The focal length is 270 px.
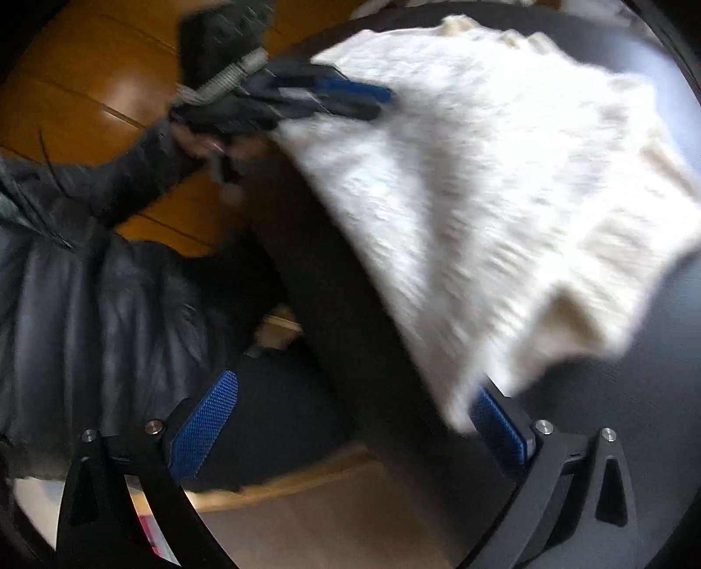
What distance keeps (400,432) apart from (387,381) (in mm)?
36

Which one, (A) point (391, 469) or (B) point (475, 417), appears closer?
(B) point (475, 417)

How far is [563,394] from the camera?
0.342 ft

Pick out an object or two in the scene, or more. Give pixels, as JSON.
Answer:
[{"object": "dark padded jacket", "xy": [88, 284]}]

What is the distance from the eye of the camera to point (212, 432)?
82 mm

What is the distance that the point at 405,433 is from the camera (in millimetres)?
156

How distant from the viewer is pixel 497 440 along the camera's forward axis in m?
0.075

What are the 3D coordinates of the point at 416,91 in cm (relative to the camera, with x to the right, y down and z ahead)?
(5.8, -17.0, 17.3)

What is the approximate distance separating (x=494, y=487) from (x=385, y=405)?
0.308ft

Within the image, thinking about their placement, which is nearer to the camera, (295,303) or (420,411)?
(420,411)

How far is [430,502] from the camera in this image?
0.130 m

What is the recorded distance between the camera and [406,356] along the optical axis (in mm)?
171

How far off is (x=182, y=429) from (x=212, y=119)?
165mm

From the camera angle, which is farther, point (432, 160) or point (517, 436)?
point (432, 160)

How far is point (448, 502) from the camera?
123 mm

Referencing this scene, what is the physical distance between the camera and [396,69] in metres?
0.200

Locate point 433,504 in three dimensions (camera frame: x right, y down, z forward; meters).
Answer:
(0.055, 0.135, 0.129)

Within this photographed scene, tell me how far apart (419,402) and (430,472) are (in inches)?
1.91
